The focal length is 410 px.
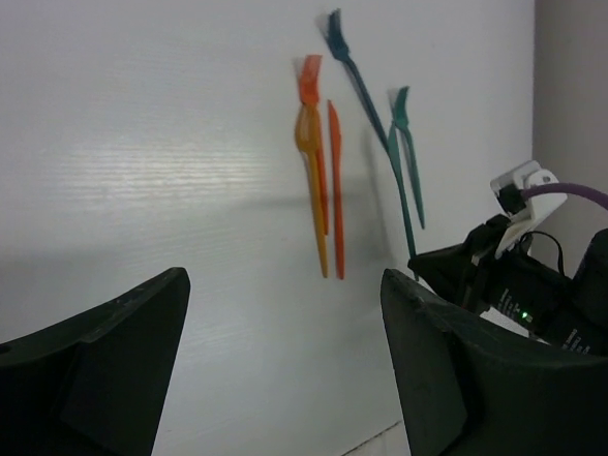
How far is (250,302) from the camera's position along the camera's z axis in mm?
377

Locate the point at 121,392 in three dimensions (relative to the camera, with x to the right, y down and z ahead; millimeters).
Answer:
(-44, 39, 95)

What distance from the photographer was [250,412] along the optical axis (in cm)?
38.7

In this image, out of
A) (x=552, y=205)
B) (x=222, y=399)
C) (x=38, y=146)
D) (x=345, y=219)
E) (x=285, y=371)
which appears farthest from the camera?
(x=345, y=219)

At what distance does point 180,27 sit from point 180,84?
44 mm

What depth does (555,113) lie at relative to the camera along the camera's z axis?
0.71 m

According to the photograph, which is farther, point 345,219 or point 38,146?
point 345,219

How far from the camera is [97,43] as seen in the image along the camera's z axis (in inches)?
11.25

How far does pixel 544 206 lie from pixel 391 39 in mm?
261

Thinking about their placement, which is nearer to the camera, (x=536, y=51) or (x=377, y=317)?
(x=377, y=317)

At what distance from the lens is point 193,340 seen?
1.138ft

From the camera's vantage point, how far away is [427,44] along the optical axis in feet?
1.64

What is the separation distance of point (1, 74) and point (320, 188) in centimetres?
27.0

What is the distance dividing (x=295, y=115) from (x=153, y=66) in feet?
0.45

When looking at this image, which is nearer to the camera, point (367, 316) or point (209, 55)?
point (209, 55)

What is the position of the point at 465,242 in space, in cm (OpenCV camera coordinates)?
(14.9, 1.3, 37.2)

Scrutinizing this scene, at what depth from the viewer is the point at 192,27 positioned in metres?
0.33

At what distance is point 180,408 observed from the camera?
13.57 inches

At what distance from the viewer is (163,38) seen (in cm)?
31.3

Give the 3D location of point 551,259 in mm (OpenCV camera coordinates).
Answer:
(460, 58, 749)

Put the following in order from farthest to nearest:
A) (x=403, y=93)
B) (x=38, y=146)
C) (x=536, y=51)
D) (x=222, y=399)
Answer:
(x=536, y=51) > (x=403, y=93) > (x=222, y=399) > (x=38, y=146)

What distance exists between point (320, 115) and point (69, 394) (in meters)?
0.37

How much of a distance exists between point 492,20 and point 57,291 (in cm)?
64.1
